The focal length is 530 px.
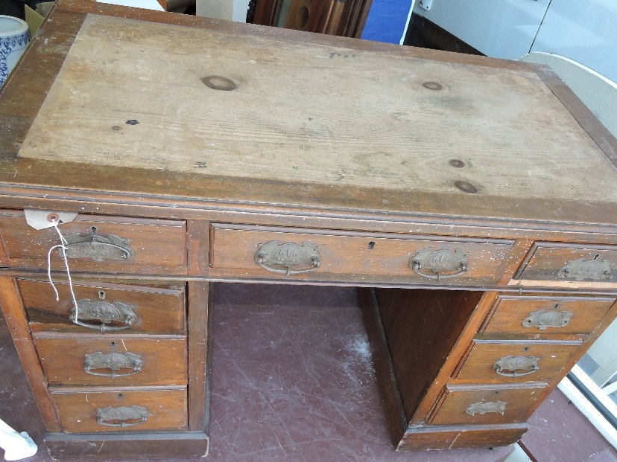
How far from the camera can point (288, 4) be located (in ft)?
8.78

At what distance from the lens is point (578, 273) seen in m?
1.05

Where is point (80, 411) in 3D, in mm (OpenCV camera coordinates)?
(-505, 402, 1185)

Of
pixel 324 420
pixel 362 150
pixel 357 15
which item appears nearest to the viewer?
pixel 362 150

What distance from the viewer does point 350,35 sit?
7.85ft

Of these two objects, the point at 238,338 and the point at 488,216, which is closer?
the point at 488,216

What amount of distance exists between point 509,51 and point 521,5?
217 mm

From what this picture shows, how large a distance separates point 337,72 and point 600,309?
815 millimetres

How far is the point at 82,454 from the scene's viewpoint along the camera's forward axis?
127 centimetres

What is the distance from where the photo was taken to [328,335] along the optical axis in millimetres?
1728

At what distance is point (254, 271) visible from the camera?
3.15ft

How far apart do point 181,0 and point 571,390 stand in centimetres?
258

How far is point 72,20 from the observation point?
1.23 metres

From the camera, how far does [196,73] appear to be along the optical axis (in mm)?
1149

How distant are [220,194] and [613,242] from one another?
0.75 m

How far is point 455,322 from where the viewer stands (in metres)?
1.19

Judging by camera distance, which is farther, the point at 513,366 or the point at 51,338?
the point at 513,366

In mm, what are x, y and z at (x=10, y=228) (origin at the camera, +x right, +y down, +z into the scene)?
(-470, -5, 845)

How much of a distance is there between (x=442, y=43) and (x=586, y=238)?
2402mm

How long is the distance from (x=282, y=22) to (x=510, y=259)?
2119mm

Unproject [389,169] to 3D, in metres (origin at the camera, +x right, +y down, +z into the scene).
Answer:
(0.15, -0.12, 0.99)

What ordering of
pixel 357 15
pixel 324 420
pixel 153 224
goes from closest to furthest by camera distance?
pixel 153 224 → pixel 324 420 → pixel 357 15

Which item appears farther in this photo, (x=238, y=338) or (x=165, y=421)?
(x=238, y=338)
